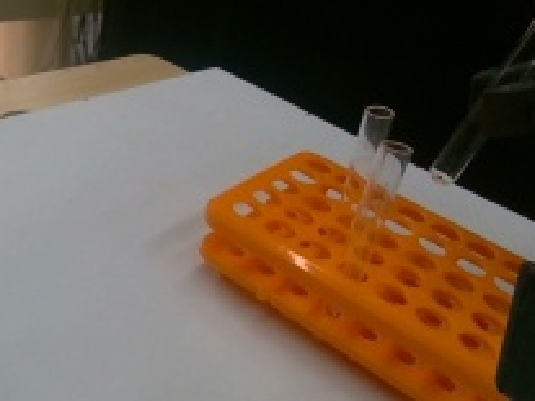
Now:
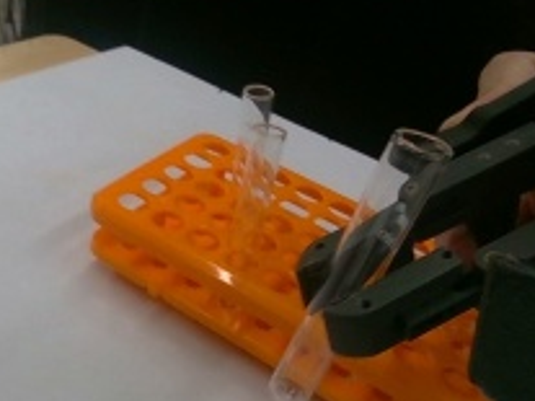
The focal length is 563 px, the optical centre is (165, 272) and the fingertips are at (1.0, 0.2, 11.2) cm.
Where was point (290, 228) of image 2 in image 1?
[395, 245]
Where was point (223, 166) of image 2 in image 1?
[327, 183]
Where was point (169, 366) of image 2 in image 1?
[274, 367]
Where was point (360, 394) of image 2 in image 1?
out of view
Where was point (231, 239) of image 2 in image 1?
[341, 251]
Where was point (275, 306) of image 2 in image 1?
[385, 316]
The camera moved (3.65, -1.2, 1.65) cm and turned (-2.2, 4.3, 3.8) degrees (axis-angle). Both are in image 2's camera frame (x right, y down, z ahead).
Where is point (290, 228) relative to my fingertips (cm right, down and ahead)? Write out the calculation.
Same point in image 1: (395, 245)
Lens distortion: small
Corrected for the turn = (395, 245) rotated by (2.2, -4.3, -3.8) degrees = (345, 211)
Shift in x = 345 - 290 = 55 px
Pixels from centre = 345 - 165 = 180 px
Depth = (focal length * move right - pixels from centre * move ahead) / shift = (563 * 3.65 - 180 * 1.65) / 55 = (2054.95 - 297) / 55 = 1757.95 / 55 = 32.0 cm
Right of the camera = (x - centre x) * depth / focal length = (290 - 165) * 32.0 / 563 = 7.1 cm
Down from the camera = (y - centre y) * depth / focal length = (228 - 272) * 32.0 / 563 = -2.5 cm
Offset = (right, down, depth) - fingertips = (7.1, -2.5, 32.0) - (1.0, 0.2, 11.2) = (6.1, -2.7, 20.8) cm
Is that point where the fingertips would close? no
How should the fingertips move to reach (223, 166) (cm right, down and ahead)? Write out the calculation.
Same point in image 1: (327, 183)
Lens distortion: small
Corrected for the turn = (327, 183) rotated by (2.2, -4.3, -3.8) degrees = (276, 153)
Shift in x = 276 - 223 = 53 px
Pixels from centre = 276 - 165 = 111 px
Depth = (focal length * move right - pixels from centre * move ahead) / shift = (563 * 3.65 - 111 * 1.65) / 53 = (2054.95 - 183.15) / 53 = 1871.8 / 53 = 35.3 cm
Right of the camera = (x - centre x) * depth / focal length = (223 - 165) * 35.3 / 563 = 3.6 cm
Down from the camera = (y - centre y) * depth / focal length = (166 - 272) * 35.3 / 563 = -6.6 cm
Offset = (right, down, depth) - fingertips = (3.6, -6.6, 35.3) - (1.0, 0.2, 11.2) = (2.6, -6.8, 24.1) cm
Is that point where the fingertips would close? no
